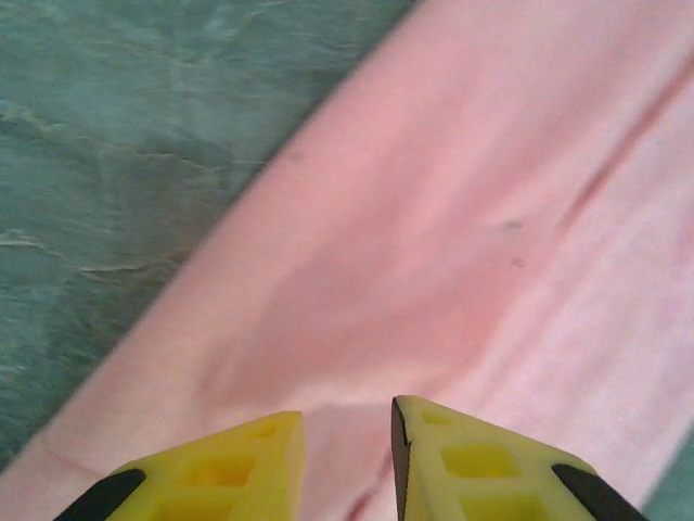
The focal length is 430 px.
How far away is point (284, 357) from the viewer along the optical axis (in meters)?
0.122

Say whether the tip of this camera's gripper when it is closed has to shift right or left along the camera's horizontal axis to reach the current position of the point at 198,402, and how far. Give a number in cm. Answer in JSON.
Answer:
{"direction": "left", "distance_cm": 4.0}

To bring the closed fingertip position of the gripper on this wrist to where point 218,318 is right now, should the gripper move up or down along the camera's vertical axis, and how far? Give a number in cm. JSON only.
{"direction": "up", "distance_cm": 2.0}

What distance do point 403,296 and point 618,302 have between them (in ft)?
0.324

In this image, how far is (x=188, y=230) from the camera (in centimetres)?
10.8

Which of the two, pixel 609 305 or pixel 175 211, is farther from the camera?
pixel 609 305

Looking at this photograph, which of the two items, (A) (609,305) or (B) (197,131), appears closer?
(B) (197,131)

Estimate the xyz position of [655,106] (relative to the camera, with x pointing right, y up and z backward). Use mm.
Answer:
(119, 59, -160)

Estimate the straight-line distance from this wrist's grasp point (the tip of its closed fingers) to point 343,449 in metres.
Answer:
0.047

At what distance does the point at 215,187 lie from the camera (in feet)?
0.357

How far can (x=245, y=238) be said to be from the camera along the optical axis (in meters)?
0.112

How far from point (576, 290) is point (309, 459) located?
0.115m

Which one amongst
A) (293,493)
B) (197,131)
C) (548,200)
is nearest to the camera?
(293,493)

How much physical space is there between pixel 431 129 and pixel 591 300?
9.6cm

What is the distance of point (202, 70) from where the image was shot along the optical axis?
4.07 inches

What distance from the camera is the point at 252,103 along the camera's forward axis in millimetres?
109

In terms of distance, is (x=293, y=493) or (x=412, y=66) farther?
(x=412, y=66)

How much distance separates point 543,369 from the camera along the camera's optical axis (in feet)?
0.521

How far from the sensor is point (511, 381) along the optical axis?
0.508 ft

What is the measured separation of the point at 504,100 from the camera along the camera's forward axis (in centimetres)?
13.6

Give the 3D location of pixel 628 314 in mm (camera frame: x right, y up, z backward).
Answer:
(116, -21, -172)

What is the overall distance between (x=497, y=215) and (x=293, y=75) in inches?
3.11

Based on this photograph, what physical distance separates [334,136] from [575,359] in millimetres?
125

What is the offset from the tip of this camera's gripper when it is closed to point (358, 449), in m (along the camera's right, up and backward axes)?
(0.004, -0.025, -0.042)

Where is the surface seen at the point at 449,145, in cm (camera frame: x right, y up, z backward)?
(3.3, 3.6, -13.1)

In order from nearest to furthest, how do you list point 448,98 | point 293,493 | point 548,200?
point 293,493, point 448,98, point 548,200

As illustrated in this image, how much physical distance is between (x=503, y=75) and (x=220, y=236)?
10.1 cm
